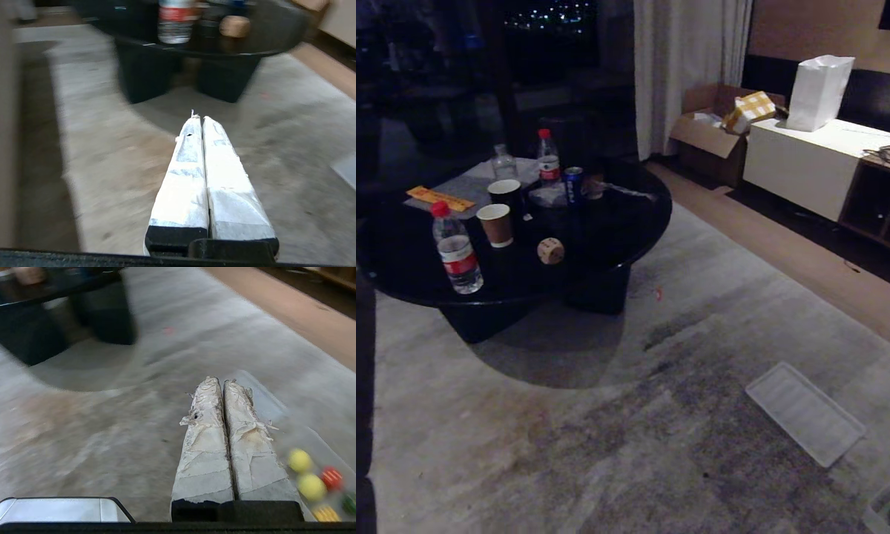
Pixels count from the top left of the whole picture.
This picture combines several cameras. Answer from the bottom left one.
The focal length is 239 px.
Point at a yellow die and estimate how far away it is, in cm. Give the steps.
Location: (326, 513)
Edges: (313, 513), (337, 513)
Span in the image = 337 - 313 = 24 px
Real span ≈ 6.0 cm
Depth = focal length · real span / span in the image = 239 · 6.0 / 24 = 59.8 cm
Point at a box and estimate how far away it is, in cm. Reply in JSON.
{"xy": [318, 441], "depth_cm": 77.9}
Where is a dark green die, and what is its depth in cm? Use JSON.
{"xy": [355, 503], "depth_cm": 60.8}
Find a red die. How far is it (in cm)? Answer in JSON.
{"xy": [332, 477], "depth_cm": 65.1}
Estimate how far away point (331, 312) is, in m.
1.26
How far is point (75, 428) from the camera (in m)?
0.90
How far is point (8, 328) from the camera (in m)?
1.00
